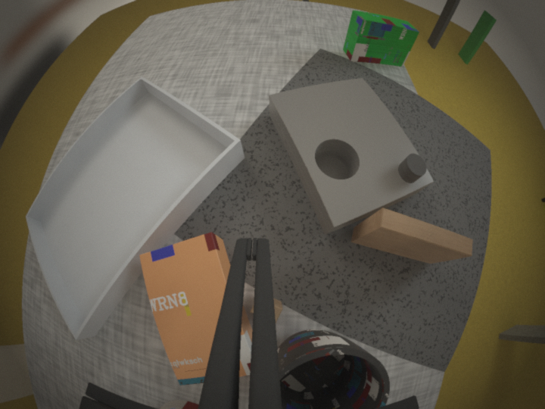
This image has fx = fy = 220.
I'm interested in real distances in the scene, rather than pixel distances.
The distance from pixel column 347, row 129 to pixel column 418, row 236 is 13.2 centimetres.
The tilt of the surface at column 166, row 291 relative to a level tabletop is 0°.
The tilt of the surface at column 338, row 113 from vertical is 90°.
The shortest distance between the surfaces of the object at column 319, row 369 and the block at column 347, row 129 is 9.0 centimetres.
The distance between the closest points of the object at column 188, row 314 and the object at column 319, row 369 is 0.5 centimetres.
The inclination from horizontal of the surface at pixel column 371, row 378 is 89°.
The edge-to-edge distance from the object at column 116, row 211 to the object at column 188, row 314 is 0.8 centimetres.
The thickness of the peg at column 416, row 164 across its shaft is 2.5 centimetres.
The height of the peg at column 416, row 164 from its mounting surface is 1.9 centimetres.
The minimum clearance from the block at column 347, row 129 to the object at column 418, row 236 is 0.5 centimetres.
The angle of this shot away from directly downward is 18°.
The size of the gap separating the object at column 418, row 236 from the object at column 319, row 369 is 8.7 centimetres.
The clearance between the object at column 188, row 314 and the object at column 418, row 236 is 12.3 centimetres.
